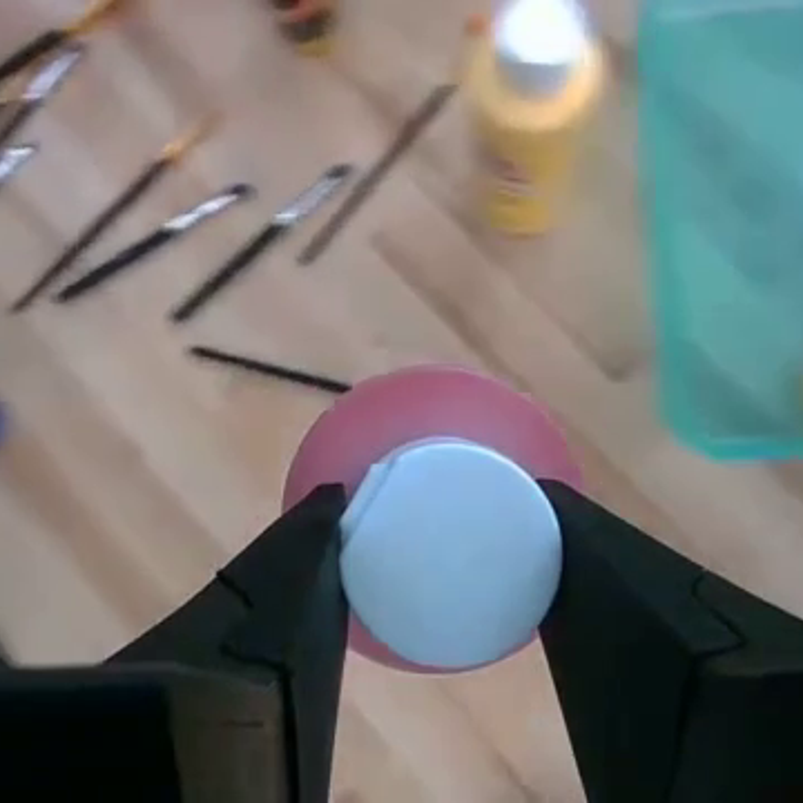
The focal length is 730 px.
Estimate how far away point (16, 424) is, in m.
0.432
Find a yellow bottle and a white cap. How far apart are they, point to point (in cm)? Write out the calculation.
Yellow bottle: at (534, 79), depth ≈ 25.2 cm
White cap: at (449, 560), depth ≈ 8.9 cm
Gap in the image plane ≈ 13.9 cm
Depth gap = 25.2 - 8.9 = 16.3 cm
Straight-line distance = √(gap in the image plane² + depth gap²) = √(13.9² + 16.3²) = 21.4 cm
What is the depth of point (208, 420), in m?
0.417
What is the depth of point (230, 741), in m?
0.046
